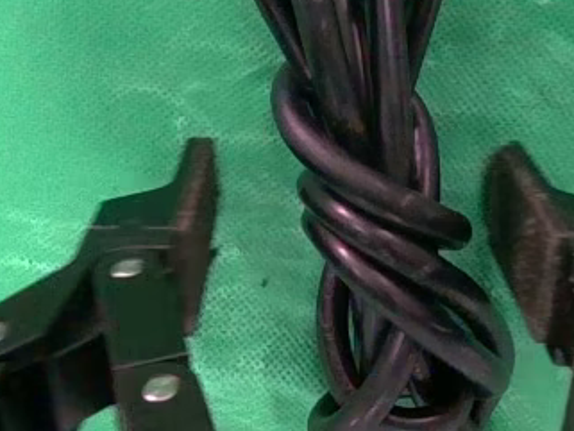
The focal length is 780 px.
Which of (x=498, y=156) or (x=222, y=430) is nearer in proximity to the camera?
(x=498, y=156)

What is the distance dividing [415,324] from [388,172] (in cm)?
2.8

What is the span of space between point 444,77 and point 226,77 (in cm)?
4.5

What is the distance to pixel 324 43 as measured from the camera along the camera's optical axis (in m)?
0.130

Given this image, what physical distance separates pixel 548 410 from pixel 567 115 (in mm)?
67

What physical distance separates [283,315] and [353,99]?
0.060 meters

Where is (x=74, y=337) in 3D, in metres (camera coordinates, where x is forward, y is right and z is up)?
(0.114, -0.030, -0.017)

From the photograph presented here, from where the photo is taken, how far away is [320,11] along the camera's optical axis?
0.127m

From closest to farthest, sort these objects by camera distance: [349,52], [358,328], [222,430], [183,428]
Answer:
[183,428] < [349,52] < [358,328] < [222,430]

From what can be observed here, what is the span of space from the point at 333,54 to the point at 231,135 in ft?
0.132

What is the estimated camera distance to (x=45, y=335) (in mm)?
109

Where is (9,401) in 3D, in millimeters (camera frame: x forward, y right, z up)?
(103, -36, -24)

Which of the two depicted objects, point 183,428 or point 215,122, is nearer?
point 183,428

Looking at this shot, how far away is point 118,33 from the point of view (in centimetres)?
16.1

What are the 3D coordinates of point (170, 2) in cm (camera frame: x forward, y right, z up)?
(15.8, -2.4, 4.4)

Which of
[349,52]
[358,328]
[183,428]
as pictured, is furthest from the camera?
[358,328]

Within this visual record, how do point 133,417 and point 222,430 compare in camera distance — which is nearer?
point 133,417

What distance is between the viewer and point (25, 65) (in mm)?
167

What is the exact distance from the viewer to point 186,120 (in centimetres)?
16.5

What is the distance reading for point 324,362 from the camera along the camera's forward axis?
16.0 cm

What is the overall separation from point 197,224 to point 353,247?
0.094 ft

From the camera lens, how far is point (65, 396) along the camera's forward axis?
11.5cm

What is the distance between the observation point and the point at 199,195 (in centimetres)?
13.9
